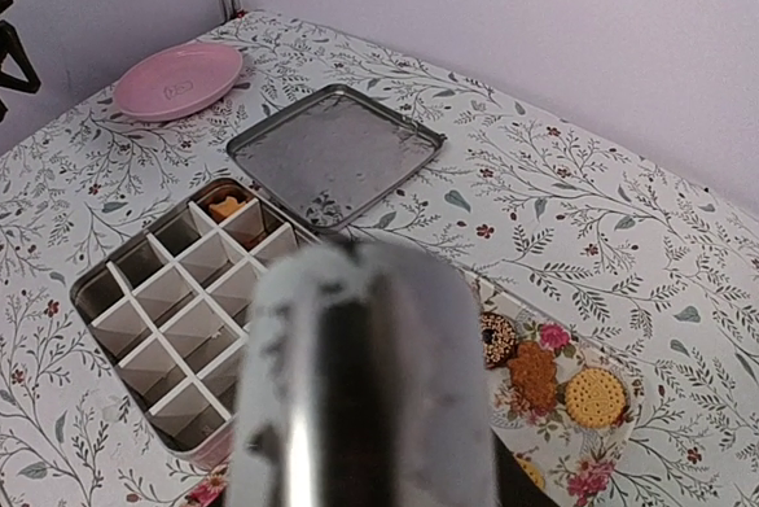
the orange cookie at (x=595, y=394) distance from fingertips:
260 millimeters
